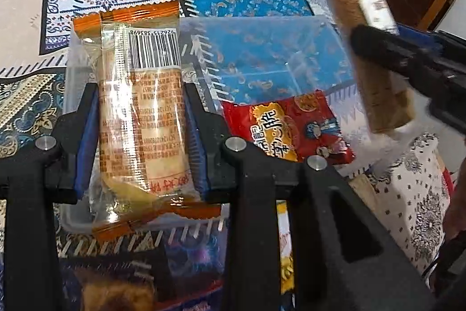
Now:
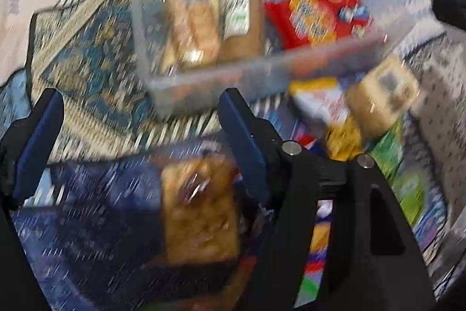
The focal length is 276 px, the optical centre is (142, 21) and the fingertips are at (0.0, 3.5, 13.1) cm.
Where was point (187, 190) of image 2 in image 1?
[107, 310]
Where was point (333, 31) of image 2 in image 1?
[296, 150]
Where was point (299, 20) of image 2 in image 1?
[260, 133]
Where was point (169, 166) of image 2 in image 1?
[92, 285]
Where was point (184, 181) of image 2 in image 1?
[105, 303]
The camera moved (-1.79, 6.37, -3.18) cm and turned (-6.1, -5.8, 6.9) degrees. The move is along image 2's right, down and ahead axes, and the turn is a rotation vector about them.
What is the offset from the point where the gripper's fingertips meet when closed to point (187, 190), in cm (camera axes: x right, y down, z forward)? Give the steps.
Same point in image 1: (107, 310)
Lens distortion: too large to triangulate
Estimated depth ≈ 14.7 cm
Right of the camera ≈ 2.8 cm
Down from the camera ≈ 10.5 cm
From the fingertips = (right, down, depth) − fingertips = (2.8, 10.5, 14.7) − (0.0, 3.5, 13.1) = (2.8, 7.0, 1.6) cm
Between the fingers? no
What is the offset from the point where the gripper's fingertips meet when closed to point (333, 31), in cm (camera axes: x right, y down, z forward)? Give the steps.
Same point in image 1: (296, 150)
Lens distortion: too large to triangulate
Estimated depth ≈ 21.3 cm
Right of the camera ≈ 17.9 cm
Down from the camera ≈ 1.0 cm
From the fingertips = (right, down, depth) − fingertips = (17.9, 1.0, 21.3) − (0.0, 3.5, 13.1) = (17.9, -2.5, 8.2) cm
Between the fingers? no
